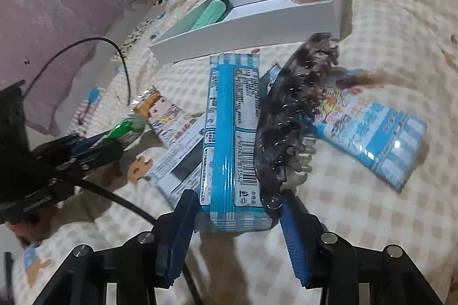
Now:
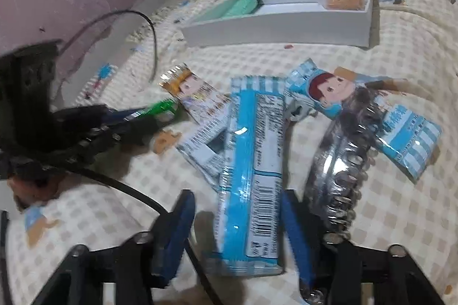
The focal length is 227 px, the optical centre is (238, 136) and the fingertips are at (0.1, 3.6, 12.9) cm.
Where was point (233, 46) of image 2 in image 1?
[201, 58]
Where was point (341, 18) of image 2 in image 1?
[308, 11]
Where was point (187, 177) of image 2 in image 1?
[158, 206]
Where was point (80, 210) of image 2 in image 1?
[67, 250]
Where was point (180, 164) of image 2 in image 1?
[151, 194]
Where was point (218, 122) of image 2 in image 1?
[181, 148]
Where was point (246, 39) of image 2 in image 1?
[215, 48]
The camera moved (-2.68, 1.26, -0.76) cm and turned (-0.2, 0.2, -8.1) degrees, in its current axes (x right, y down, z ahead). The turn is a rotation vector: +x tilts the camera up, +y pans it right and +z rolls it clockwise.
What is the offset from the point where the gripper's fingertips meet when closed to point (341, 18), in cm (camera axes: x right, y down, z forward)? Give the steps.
Same point in image 1: (308, 11)
Lens distortion: too large to triangulate
Estimated depth ≈ 18.7 cm
Right of the camera ≈ 10.3 cm
Down from the camera ≈ -11.9 cm
From the fingertips = (right, down, depth) - fingertips = (10.3, -11.9, 18.7) - (0.1, 3.6, 12.9) = (10.2, -15.5, 5.8) cm
Is that point where the fingertips would close? no
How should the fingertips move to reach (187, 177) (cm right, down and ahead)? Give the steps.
Same point in image 1: (158, 206)
Lens distortion: too large to triangulate
Estimated depth ≈ 15.4 cm
Right of the camera = (x - centre x) · depth / focal length = (187 - 238) · 15.4 / 227 = -3.5 cm
Down from the camera = (y - centre y) · depth / focal length = (177 - 136) · 15.4 / 227 = 2.8 cm
From the fingertips = (right, down, depth) - fingertips = (-3.5, 2.8, 15.4) - (0.1, 3.6, 12.9) = (-3.6, -0.8, 2.5) cm
Is that point where the fingertips would close? no
